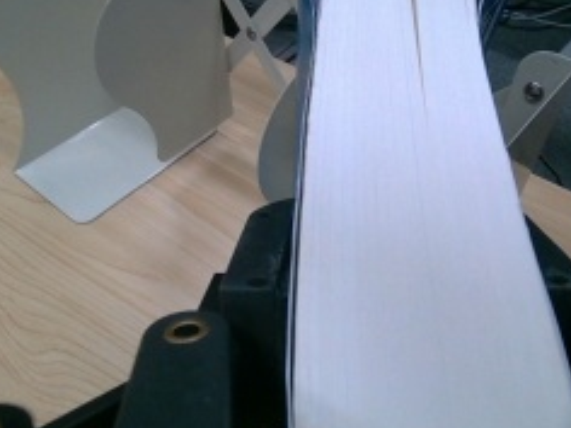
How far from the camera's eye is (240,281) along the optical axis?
0.077 m

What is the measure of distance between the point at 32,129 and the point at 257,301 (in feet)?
1.299

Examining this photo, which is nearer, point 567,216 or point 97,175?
point 567,216

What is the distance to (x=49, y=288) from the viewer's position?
35.4 cm

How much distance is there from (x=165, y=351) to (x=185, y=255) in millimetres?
305

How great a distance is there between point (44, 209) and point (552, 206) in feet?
1.235

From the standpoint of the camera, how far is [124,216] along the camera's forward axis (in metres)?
0.392

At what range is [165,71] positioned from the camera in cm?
35.3

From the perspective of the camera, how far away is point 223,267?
360mm

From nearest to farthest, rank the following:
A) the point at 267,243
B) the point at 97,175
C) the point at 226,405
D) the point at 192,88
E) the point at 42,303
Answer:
the point at 226,405 < the point at 267,243 < the point at 42,303 < the point at 192,88 < the point at 97,175

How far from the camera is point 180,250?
0.371 m

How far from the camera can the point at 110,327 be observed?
33.4cm

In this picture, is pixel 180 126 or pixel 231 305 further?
pixel 180 126

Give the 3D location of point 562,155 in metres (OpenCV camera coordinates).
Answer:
(0.732, -0.153, 1.319)

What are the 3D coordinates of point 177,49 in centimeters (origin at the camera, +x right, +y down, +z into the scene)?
(-6.9, -10.8, 35.1)

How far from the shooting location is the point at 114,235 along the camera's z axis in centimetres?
38.1

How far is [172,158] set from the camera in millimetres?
416

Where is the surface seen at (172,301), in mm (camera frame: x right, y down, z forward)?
(-70, 55, 345)

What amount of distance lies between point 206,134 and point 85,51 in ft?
0.362

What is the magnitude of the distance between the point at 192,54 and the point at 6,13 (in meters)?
0.122

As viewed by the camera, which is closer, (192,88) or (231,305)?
(231,305)

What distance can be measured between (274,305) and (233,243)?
0.301 m

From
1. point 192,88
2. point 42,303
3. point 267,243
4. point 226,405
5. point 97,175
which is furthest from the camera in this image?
point 97,175
